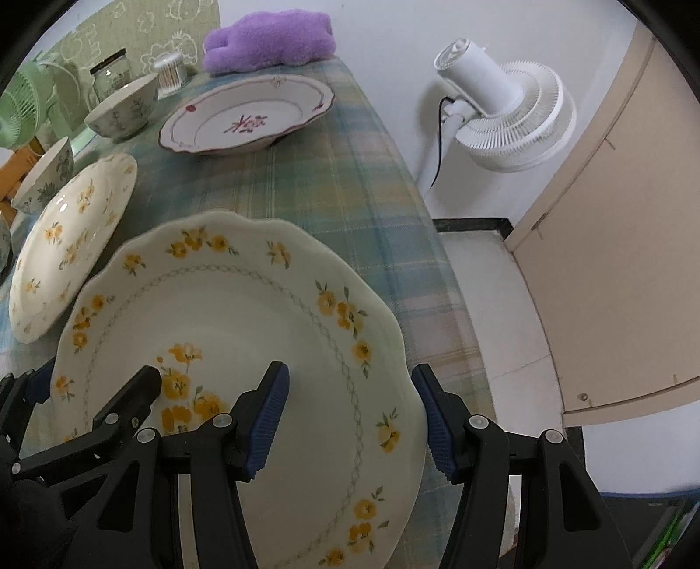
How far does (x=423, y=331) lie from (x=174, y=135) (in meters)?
0.273

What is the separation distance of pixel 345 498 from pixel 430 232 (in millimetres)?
168

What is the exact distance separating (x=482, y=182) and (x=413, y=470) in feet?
3.224

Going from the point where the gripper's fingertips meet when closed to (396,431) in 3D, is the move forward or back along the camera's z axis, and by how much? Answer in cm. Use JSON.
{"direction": "back", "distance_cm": 3.5}

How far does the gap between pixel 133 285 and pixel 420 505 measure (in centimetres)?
20.6

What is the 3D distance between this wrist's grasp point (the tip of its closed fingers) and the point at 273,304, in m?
0.052

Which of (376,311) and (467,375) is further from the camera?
(467,375)

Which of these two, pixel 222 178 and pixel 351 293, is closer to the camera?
pixel 351 293

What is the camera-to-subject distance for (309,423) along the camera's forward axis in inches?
4.47

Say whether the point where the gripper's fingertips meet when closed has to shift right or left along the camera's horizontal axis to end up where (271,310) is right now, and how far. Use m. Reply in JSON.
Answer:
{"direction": "left", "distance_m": 0.040}

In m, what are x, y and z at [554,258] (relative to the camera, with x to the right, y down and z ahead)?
(0.804, -0.158, 0.820)

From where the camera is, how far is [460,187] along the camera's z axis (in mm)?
834

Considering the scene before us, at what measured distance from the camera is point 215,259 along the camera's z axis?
5.37 inches

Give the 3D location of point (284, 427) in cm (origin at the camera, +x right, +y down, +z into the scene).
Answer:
(-3.0, 6.0, 11.3)

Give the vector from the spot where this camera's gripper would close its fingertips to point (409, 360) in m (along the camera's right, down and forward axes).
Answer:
(0.032, -0.004, 0.011)

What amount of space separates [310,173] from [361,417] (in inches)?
6.93

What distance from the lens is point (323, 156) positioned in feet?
0.670

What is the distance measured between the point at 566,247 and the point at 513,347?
0.444 meters

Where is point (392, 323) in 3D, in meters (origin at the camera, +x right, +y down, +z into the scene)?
(0.018, 0.010, 0.109)

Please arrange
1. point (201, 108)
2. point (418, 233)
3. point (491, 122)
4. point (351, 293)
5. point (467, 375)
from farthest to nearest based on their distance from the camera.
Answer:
1. point (491, 122)
2. point (201, 108)
3. point (418, 233)
4. point (467, 375)
5. point (351, 293)

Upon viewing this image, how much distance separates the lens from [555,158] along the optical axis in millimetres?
638

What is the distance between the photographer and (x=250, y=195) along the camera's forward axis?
0.182m

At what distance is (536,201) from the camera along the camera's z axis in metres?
0.841

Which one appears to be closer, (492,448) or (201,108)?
(492,448)

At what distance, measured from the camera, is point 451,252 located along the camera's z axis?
1055mm

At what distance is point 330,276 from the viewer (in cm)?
12.2

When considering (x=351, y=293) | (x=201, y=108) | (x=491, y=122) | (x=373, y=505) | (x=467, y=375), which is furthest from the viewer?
(x=491, y=122)
